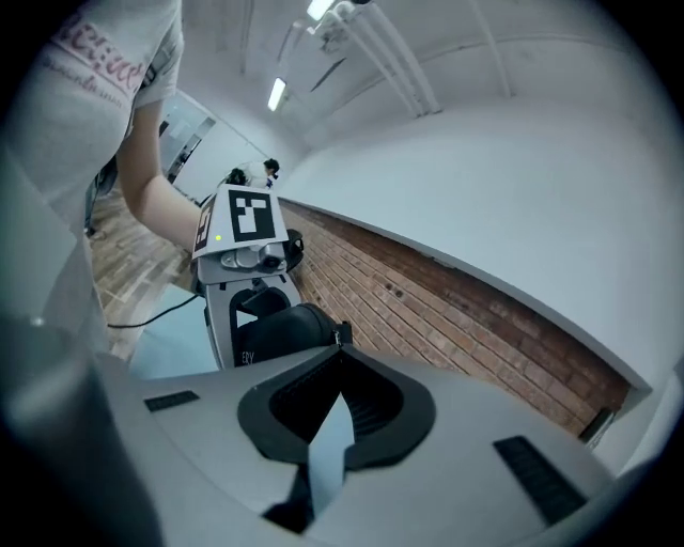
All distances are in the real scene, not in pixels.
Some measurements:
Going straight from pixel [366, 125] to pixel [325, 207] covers 185 cm.
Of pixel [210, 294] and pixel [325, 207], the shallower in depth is pixel [210, 294].
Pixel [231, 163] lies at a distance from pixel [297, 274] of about 409 cm.
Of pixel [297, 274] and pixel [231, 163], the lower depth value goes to pixel [297, 274].
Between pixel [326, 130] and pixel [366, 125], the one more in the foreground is pixel [366, 125].
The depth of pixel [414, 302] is 69 cm.
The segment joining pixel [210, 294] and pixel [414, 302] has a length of 73 cm.
